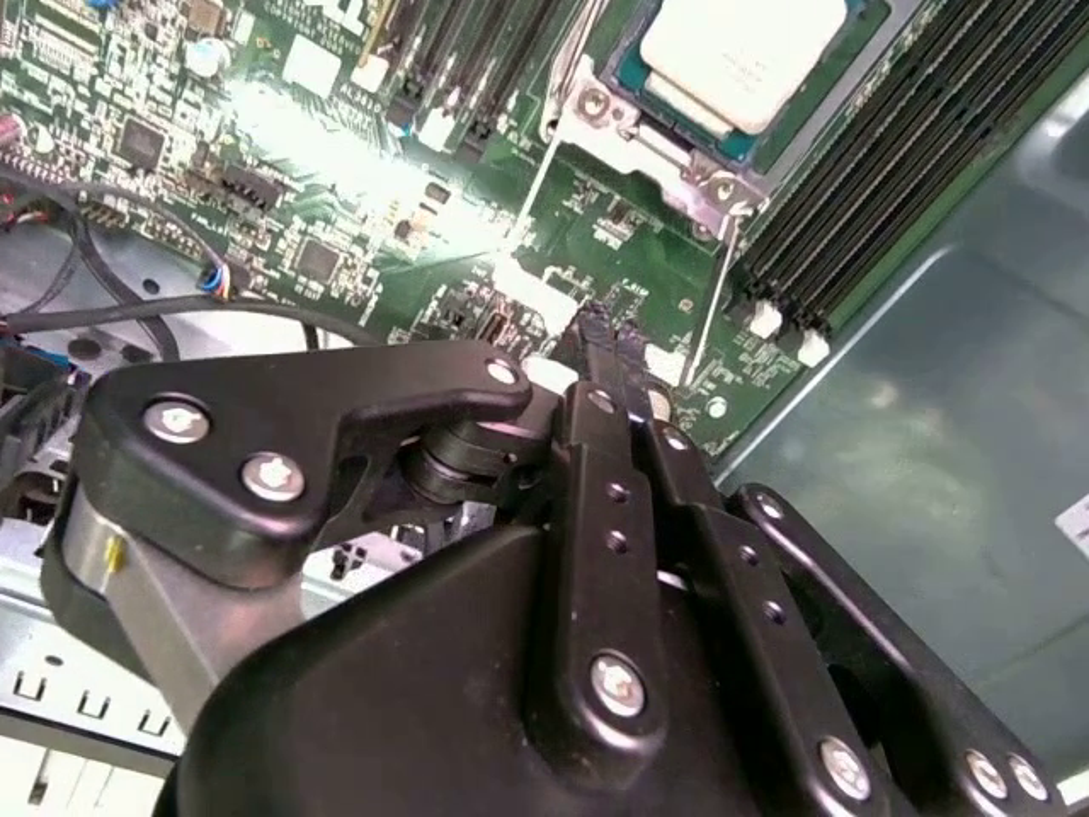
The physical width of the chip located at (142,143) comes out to 1.2 centimetres.
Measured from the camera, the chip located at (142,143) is 19.7 centimetres away.
